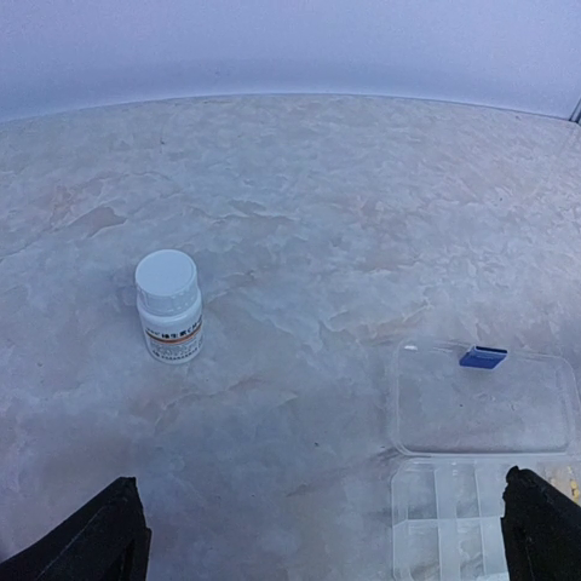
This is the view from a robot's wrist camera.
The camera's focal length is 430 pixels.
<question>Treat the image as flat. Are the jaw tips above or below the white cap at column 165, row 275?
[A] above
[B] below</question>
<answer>[B]</answer>
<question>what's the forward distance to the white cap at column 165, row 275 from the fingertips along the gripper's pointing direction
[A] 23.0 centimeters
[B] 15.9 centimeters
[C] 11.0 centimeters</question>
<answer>[C]</answer>
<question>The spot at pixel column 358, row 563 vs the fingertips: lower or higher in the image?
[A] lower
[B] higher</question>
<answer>[A]</answer>
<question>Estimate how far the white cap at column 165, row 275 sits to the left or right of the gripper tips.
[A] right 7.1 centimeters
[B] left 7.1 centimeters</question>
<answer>[B]</answer>
